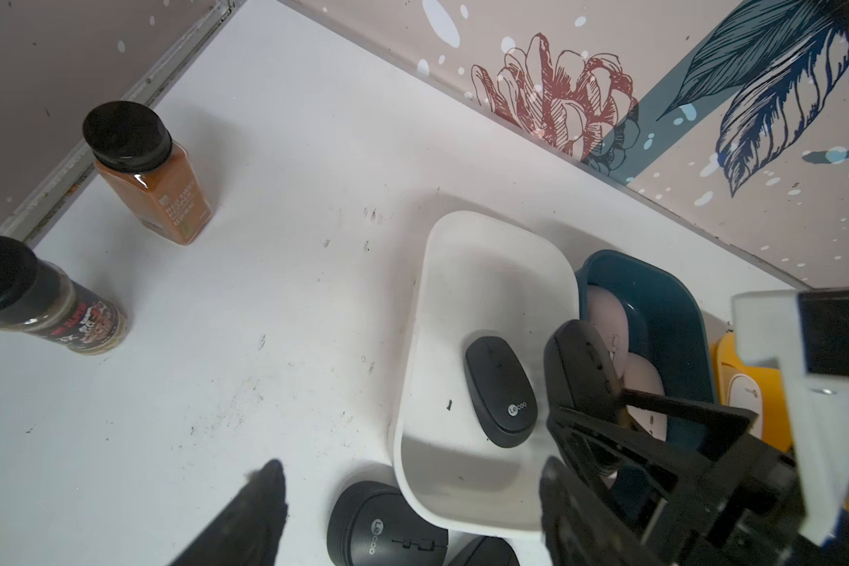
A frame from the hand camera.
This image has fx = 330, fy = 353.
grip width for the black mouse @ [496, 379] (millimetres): 59
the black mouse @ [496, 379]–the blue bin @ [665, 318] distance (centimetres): 24
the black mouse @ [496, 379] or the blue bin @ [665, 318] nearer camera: black mouse
